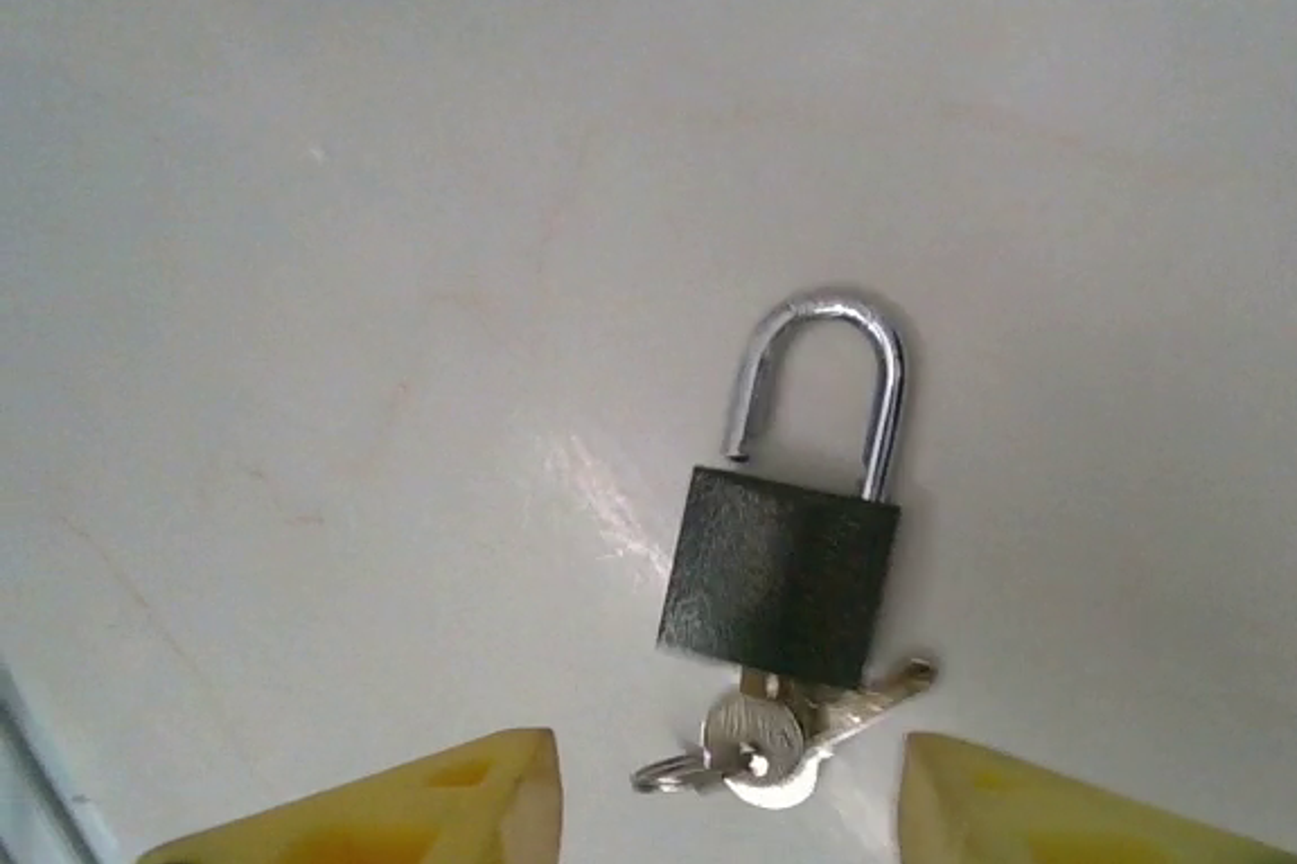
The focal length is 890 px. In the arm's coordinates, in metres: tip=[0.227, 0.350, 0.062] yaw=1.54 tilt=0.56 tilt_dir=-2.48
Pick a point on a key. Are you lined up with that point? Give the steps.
Key: pixel (756, 741)
Going straight down, the gripper lands at: (830, 671)
Error right in the image ≈ -0.014 m
Error up in the image ≈ -0.014 m
Image right, in the arm's axes = (cos(yaw), sin(yaw)) = (cos(1.54), sin(1.54)) = (0.031, 1.000)
Image up, in the arm's axes = (-sin(yaw), cos(yaw)) = (-1.000, 0.031)
Move = error right × image right + error up × image up = -0.014 × (0.031, 1.000) + (-0.014) × (-1.000, 0.031) = (0.014, -0.014) m
New position = tip + move = (0.227, 0.350) + (0.014, -0.014) = (0.241, 0.336) m
Distance to move = √(0.014² + (-0.014)²) = 0.01980 m
Lined up (within 0.02 m)? 0.01980 < 0.02, so yes
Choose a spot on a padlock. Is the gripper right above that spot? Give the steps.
Padlock: pixel (783, 571)
Going straight down, the gripper lands at: (830, 671)
Error right in the image ≈ -0.006 m
Error up in the image ≈ 0.015 m
Image right, in the arm's axes = (cos(yaw), sin(yaw)) = (cos(1.54), sin(1.54)) = (0.031, 1.000)
Image up, in the arm's axes = (-sin(yaw), cos(yaw)) = (-1.000, 0.031)
Move = error right × image right + error up × image up = -0.006 × (0.031, 1.000) + 0.015 × (-1.000, 0.031) = (-0.015, -0.006) m
New position = tip + move = (0.227, 0.350) + (-0.015, -0.006) = (0.212, 0.344) m
Distance to move = √((-0.015)² + (-0.006)²) = 0.016 m
Lined up (within 0.02 m)? 0.016 < 0.02, so yes
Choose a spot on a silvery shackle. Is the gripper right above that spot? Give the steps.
Silvery shackle: pixel (824, 380)
Going straight down, the gripper lands at: (830, 671)
Error right in the image ≈ -0.003 m
Error up in the image ≈ 0.044 m
Image right, in the arm's axes = (cos(yaw), sin(yaw)) = (cos(1.54), sin(1.54)) = (0.031, 1.000)
Image up, in the arm's axes = (-sin(yaw), cos(yaw)) = (-1.000, 0.031)
Move = error right × image right + error up × image up = -0.003 × (0.031, 1.000) + 0.044 × (-1.000, 0.031) = (-0.044, -0.002) m
New position = tip + move = (0.227, 0.350) + (-0.044, -0.002) = (0.183, 0.348) m
Distance to move = √((-0.044)² + (-0.002)²) = 0.044 m
Lined up (within 0.02 m)? 0.044 ≥ 0.02, so no
